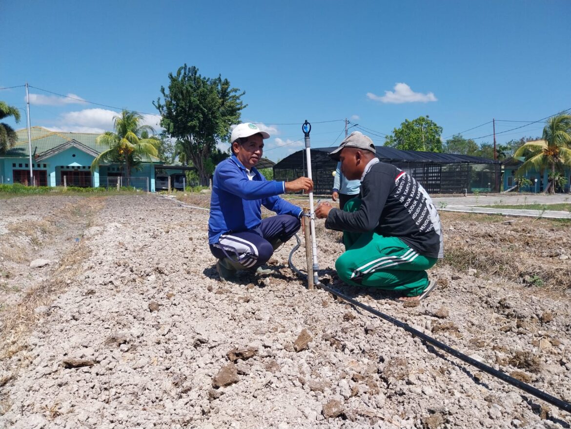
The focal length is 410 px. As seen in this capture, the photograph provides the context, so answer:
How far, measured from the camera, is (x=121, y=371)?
7.41ft

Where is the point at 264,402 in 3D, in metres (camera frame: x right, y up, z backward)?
(-0.10, -0.90, -1.98)

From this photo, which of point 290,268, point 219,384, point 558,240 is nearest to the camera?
point 219,384

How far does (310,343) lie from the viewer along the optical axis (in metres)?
2.49

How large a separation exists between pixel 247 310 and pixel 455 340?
1412 mm

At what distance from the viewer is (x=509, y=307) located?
3.03 m

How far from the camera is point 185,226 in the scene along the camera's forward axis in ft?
24.8

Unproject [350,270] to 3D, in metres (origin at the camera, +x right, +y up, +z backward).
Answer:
(0.49, -0.42, -3.07)

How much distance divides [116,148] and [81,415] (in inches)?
1155

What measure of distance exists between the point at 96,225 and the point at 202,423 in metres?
7.88

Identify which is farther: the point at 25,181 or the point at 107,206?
the point at 25,181

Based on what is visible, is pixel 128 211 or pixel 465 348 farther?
pixel 128 211

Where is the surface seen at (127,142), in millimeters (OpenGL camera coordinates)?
(-10847, 4912, -28203)

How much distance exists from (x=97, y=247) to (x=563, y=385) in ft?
17.8

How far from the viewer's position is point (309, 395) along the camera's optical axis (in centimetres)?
203

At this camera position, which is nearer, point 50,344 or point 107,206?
point 50,344

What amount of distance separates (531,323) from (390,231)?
113 centimetres

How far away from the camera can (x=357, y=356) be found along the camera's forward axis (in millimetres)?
2361

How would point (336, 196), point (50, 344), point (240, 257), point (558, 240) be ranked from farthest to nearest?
point (336, 196) > point (558, 240) > point (240, 257) > point (50, 344)

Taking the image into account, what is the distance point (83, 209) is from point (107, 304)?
12.9 metres

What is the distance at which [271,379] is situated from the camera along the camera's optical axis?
83.8 inches

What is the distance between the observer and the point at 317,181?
76.5 feet

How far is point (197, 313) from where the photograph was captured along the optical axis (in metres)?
2.98
